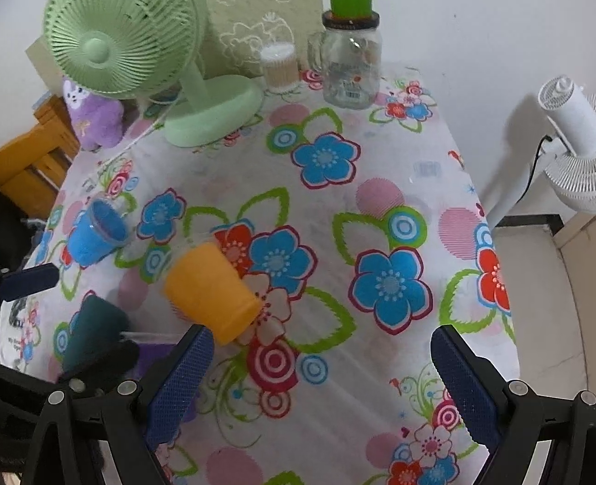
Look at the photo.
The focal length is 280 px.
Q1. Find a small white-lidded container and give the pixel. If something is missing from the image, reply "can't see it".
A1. 280,65

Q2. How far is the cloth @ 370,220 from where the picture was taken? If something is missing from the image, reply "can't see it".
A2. 11.4in.

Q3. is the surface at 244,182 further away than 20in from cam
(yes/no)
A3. No.

